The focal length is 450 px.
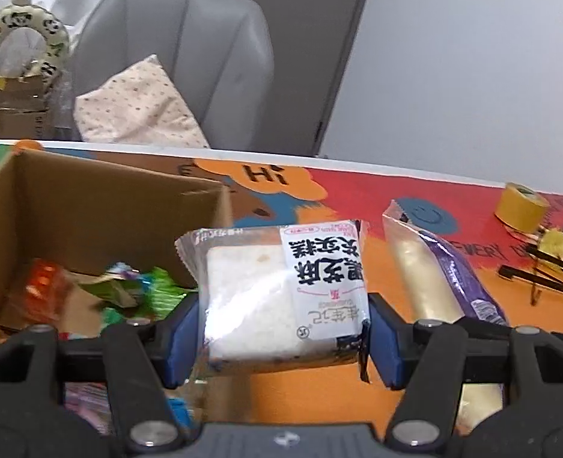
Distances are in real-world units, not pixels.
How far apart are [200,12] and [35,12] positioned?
0.712 metres

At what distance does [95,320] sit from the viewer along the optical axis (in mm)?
295

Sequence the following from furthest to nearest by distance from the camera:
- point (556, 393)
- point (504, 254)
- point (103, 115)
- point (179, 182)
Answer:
point (103, 115), point (504, 254), point (179, 182), point (556, 393)

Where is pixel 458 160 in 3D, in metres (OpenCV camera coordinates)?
(0.560, -0.209, 1.335)

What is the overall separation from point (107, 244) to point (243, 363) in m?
0.220

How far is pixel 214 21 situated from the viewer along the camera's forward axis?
1.001 m

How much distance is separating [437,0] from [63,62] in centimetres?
139.5

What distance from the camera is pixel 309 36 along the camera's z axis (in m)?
1.953

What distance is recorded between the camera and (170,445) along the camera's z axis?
2.36 inches

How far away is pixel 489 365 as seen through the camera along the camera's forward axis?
0.301 ft

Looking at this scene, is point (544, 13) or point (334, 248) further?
point (544, 13)

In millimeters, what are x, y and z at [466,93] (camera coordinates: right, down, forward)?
(589, -422, 1294)

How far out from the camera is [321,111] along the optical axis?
86.90 inches

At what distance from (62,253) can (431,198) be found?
511 millimetres

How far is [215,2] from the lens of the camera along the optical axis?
100.6cm

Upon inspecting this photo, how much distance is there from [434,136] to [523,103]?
40.3 centimetres

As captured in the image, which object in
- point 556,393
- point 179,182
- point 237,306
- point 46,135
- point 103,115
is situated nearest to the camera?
point 556,393

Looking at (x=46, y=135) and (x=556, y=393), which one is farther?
(x=46, y=135)

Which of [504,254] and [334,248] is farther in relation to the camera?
[504,254]

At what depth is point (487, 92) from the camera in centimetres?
121.0

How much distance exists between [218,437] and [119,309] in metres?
0.268

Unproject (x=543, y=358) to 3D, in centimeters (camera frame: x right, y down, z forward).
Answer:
(5.9, 3.0, 8.6)

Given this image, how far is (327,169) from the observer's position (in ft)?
2.078
